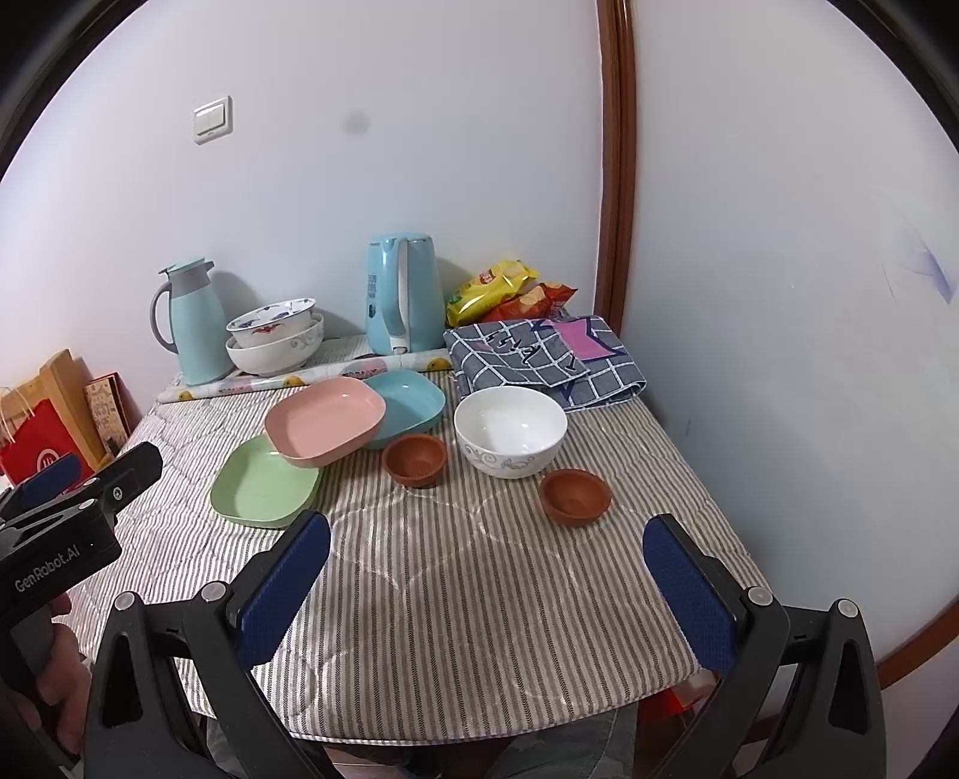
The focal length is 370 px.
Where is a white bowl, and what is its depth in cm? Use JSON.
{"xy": [510, 431], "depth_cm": 43.8}
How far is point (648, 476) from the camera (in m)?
0.403
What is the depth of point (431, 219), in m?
0.638
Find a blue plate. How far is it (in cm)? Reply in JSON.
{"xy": [414, 401], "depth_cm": 51.0}
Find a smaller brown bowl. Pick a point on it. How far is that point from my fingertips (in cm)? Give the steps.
Where the fingertips would meet: at (489, 509), depth ≈ 12.9 cm
Smaller brown bowl: at (414, 461), depth ≈ 41.5 cm
Forward = object depth - fingertip depth = 41.5 - 12.9 = 28.6 cm
Right of the fingertips ≈ -8.4 cm
Down from the fingertips ≈ 2.4 cm
Straight-line distance = sqrt(forward^2 + right^2 + down^2) = sqrt(28.6^2 + (-8.4)^2 + 2.4^2) = 29.9 cm
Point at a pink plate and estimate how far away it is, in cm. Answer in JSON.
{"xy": [331, 417], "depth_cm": 43.7}
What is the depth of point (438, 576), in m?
0.305
